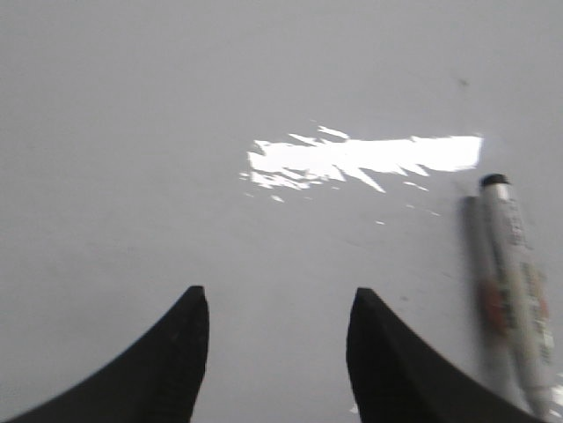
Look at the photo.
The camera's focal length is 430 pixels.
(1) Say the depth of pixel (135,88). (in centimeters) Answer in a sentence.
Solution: The distance between the lens and pixel (135,88) is 24.8 cm.
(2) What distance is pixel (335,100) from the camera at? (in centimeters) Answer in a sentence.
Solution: Pixel (335,100) lies at roughly 25.8 cm from the camera.
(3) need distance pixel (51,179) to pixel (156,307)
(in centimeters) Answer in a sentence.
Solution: The distance from pixel (51,179) to pixel (156,307) is 8.7 cm.
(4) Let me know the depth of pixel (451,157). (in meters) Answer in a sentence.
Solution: In camera coordinates, pixel (451,157) has a depth of 0.253 m.
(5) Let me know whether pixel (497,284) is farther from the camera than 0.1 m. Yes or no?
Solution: yes
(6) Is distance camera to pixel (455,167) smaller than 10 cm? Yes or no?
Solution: no
